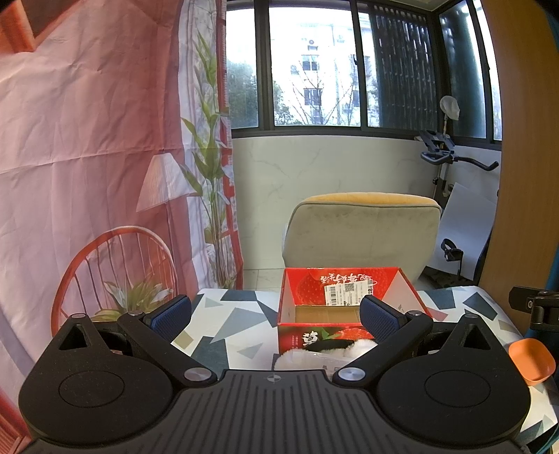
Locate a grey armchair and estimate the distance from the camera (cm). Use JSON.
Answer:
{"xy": [360, 238], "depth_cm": 64.0}

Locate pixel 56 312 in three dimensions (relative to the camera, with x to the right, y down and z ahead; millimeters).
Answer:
(-336, 117, 282)

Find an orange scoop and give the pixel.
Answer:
(531,360)

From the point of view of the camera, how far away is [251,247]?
1996 millimetres

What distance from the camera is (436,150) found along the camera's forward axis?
132.6 centimetres

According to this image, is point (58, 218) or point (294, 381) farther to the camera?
point (58, 218)

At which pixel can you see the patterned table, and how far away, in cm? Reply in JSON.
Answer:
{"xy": [238, 325], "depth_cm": 63.9}

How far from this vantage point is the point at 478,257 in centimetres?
106.5

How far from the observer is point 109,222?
0.41 m

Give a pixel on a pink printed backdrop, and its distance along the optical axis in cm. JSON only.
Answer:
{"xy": [87, 157], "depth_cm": 34.5}

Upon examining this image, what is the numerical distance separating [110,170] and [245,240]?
158.5 centimetres

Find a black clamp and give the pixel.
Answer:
[535,304]

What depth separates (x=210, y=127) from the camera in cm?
81.9

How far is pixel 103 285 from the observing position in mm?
397

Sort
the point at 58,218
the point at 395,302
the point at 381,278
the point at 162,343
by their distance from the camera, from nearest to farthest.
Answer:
1. the point at 162,343
2. the point at 58,218
3. the point at 395,302
4. the point at 381,278

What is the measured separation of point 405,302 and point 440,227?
103.1cm

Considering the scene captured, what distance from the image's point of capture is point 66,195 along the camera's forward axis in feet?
1.01

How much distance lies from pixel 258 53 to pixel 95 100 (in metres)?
1.72

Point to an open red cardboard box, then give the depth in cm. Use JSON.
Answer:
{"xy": [344, 311], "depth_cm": 65.8}

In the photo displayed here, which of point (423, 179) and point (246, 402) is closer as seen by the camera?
point (246, 402)

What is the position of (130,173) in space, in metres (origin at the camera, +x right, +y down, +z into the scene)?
(-0.295, -0.128, 0.462)

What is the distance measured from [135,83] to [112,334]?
0.55 meters

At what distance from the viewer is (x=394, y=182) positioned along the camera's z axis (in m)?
1.77
